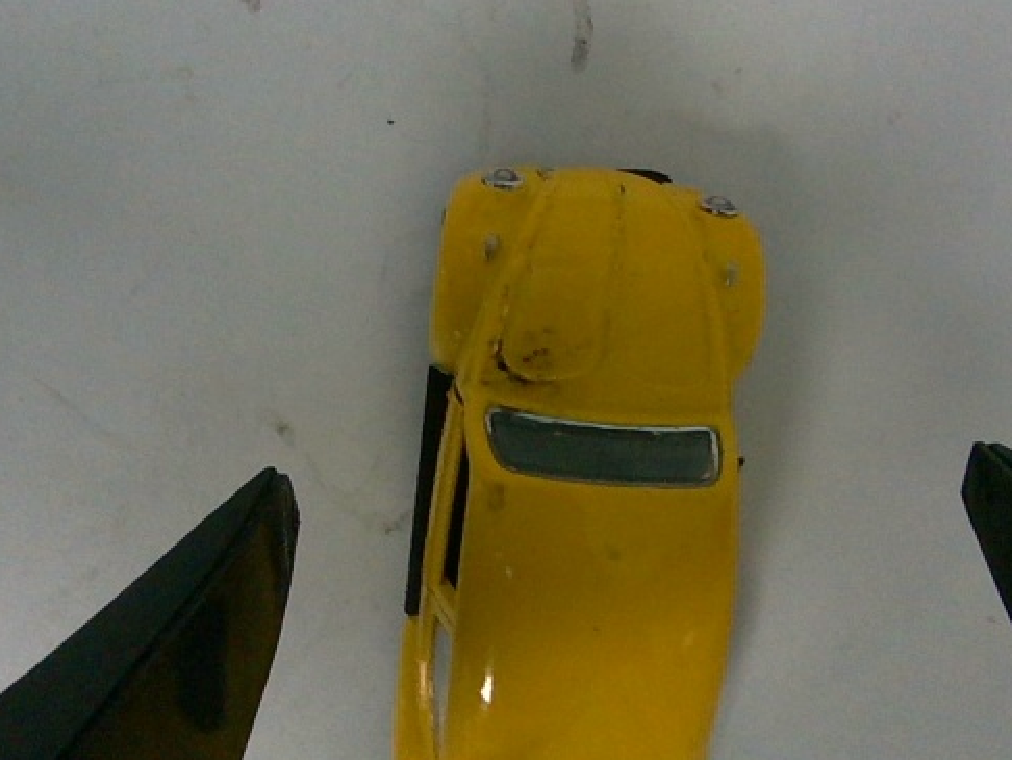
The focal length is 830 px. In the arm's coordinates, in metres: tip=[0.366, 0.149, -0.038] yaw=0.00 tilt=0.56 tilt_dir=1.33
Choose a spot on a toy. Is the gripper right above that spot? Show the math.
Toy: pixel (579, 594)
Going straight down, the gripper lands at: (592, 474)
Gap right in the picture ≈ -0.003 m
Gap up in the picture ≈ -0.013 m
Picture right, in the arm's axes = (cos(yaw), sin(yaw)) = (cos(0.00), sin(0.00)) = (1.000, 0.000)
Picture up, in the arm's axes = (-sin(yaw), cos(yaw)) = (0.000, 1.000)
Move = gap right · picture right + gap up · picture up = -0.003 · (1.000, 0.000) + (-0.013) · (0.000, 1.000) = (-0.003, -0.013) m
Goal = tip + move = (0.366, 0.149) + (-0.003, -0.013) = (0.363, 0.136) m
Distance to move = √((-0.003)² + (-0.013)²) = 0.013 m
Lined up (within 0.02 m)? 0.013 < 0.02, so yes
